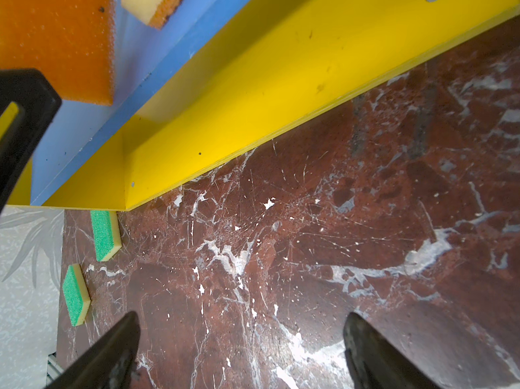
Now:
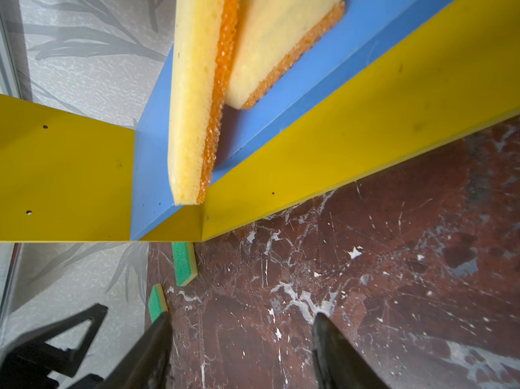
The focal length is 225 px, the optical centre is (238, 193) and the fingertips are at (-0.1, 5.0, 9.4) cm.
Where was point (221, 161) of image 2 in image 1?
[130, 89]
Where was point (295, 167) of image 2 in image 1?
[221, 127]
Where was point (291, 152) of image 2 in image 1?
[220, 110]
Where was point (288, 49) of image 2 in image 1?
out of view
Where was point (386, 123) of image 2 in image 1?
[297, 84]
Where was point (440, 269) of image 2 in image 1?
[330, 209]
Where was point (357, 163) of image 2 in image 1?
[274, 120]
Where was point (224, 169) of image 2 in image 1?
[135, 104]
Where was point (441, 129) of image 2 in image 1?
[336, 90]
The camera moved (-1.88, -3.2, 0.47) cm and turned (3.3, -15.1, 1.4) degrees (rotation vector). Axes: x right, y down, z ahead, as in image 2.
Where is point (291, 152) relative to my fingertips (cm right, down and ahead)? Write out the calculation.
In image 1: (220, 110)
Lens distortion: small, but non-square pixels can throw off triangulation
Depth ≈ 28.1 cm
Right of the camera ≈ 6.6 cm
Down from the camera ≈ -4.9 cm
From the fingertips = (right, down, depth) - fingertips = (6.6, -4.9, 28.1) - (-0.1, 5.0, 9.4) = (6.7, -9.9, 18.7) cm
Between the fingers? no
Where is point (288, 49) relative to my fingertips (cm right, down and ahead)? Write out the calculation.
In image 1: out of view, so can't triangulate
Depth ≈ 10.2 cm
Right of the camera ≈ 2.3 cm
Down from the camera ≈ -6.2 cm
From the fingertips = (right, down, depth) - fingertips = (2.3, -6.2, 10.2) - (-0.1, 5.0, 9.4) = (2.4, -11.2, 0.8) cm
Between the fingers? no
